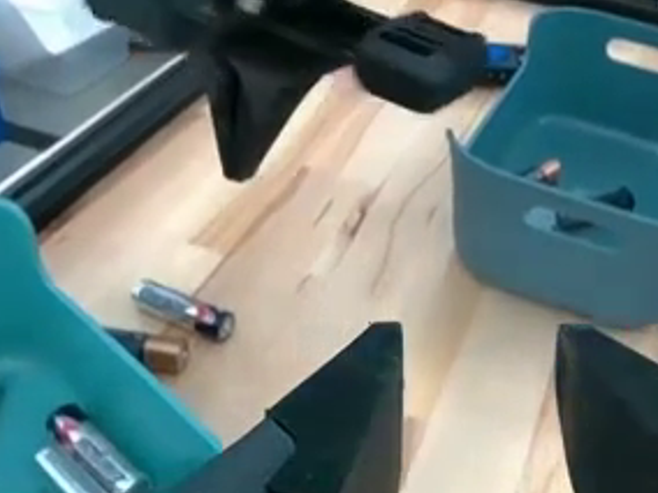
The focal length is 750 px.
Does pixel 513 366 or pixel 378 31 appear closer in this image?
pixel 378 31

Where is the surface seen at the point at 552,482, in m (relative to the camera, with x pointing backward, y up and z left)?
(-0.303, -0.098, -0.093)

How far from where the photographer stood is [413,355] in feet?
1.16

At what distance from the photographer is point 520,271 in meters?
0.36

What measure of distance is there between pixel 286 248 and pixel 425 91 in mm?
169

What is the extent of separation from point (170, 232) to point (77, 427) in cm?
13.4

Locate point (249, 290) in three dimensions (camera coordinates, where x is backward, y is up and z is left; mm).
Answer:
(-383, -22, 39)

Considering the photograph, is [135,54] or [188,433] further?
[135,54]

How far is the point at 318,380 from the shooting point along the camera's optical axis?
0.282 feet

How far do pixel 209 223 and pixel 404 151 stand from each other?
0.445ft

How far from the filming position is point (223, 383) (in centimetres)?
34.1

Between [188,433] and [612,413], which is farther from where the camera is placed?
[188,433]

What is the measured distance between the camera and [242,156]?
344mm

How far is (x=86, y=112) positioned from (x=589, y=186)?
1.74 m

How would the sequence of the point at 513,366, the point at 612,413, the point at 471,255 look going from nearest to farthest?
the point at 612,413
the point at 513,366
the point at 471,255

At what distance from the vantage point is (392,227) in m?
0.42

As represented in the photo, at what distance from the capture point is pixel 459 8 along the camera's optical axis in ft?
2.11

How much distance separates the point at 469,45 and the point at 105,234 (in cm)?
22.9

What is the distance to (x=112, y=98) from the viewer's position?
2.04 m

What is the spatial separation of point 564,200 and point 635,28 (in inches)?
7.92

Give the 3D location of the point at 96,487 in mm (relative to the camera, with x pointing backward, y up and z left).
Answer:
(-289, -88, 84)

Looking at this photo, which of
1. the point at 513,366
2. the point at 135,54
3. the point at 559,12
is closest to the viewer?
the point at 513,366

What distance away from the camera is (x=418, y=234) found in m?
0.42
